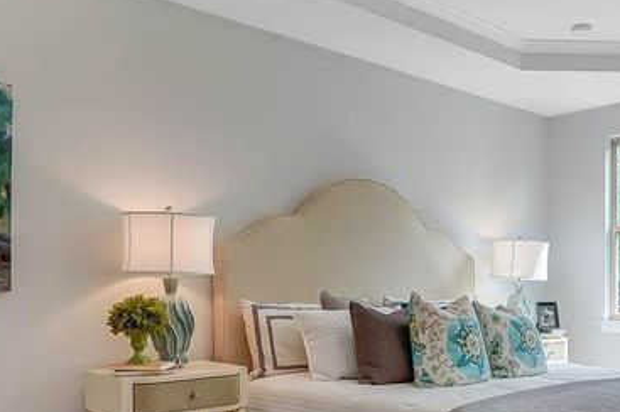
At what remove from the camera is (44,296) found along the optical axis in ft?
11.2

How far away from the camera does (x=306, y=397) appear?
10.6ft

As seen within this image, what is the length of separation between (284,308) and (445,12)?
195 cm

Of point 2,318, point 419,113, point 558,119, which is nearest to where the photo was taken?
point 2,318

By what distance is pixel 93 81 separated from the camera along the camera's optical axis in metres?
3.66

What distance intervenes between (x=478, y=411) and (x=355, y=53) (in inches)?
107

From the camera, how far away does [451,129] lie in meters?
5.24

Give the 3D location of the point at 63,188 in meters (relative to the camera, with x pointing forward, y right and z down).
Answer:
(3.52, -1.09, -0.06)

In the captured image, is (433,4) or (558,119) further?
(558,119)

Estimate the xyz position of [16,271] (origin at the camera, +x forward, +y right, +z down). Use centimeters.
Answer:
(336, -125, 30)

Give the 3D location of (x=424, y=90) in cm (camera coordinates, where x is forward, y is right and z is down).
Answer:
(510, 82, -79)

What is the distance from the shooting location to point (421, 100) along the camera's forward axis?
507 centimetres

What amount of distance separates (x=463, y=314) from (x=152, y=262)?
4.89 ft

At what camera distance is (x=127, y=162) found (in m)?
3.71

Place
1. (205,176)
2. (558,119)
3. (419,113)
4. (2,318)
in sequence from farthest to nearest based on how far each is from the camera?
(558,119), (419,113), (205,176), (2,318)

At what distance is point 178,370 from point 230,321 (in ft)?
1.98

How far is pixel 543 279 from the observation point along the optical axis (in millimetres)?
5261

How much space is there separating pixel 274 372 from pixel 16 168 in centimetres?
150

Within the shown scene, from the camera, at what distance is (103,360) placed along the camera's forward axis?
355 centimetres

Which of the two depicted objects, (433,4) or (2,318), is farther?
(433,4)

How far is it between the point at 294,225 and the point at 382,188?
2.45 ft

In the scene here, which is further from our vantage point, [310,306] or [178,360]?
[310,306]

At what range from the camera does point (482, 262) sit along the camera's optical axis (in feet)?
17.6
